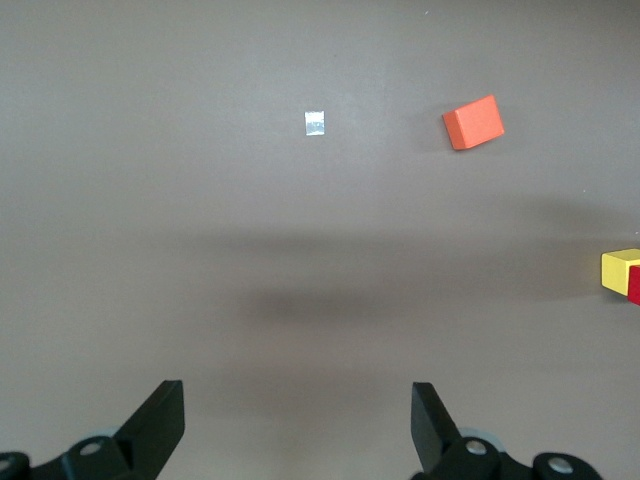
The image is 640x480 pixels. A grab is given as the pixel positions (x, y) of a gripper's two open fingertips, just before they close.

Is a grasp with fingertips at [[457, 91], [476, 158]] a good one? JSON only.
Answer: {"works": true}

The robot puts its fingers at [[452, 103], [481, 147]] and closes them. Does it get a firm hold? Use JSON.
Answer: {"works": true}

